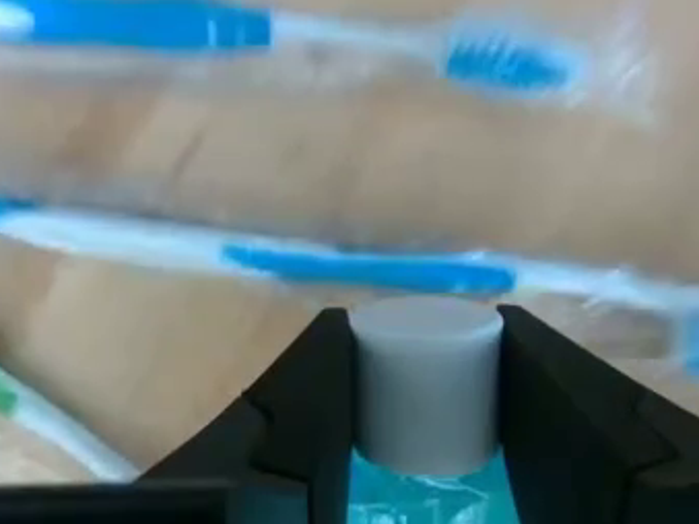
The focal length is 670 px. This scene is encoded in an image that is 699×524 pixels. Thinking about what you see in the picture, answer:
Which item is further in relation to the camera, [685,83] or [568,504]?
[685,83]

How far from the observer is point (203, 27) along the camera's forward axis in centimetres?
14.0

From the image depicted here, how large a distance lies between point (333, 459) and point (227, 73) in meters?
0.096

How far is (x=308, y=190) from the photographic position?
0.145 meters

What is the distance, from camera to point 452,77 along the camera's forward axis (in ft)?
0.463

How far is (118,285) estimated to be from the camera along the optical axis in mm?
149

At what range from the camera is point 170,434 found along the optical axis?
0.496 feet

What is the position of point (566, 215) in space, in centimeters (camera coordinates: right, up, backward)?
(4.7, 1.0, -14.3)

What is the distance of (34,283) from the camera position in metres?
0.149

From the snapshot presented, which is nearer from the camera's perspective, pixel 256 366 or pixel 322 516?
pixel 322 516

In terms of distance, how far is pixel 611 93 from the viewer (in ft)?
0.463

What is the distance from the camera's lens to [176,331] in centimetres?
14.9

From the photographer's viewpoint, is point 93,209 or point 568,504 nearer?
point 568,504

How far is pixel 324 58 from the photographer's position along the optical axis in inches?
5.57

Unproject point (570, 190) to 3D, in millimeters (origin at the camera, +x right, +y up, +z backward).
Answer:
(48, 16, -143)

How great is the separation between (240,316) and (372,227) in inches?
1.36

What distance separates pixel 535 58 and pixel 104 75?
0.304 feet

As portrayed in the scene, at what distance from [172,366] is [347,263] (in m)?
0.045

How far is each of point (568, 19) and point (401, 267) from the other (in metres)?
0.064

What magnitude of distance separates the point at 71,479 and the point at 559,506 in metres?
0.116

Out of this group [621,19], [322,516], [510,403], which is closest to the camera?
[322,516]

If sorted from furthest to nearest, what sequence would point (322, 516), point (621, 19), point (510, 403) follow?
1. point (621, 19)
2. point (510, 403)
3. point (322, 516)

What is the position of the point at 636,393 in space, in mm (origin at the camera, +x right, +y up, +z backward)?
(33, -15, -76)
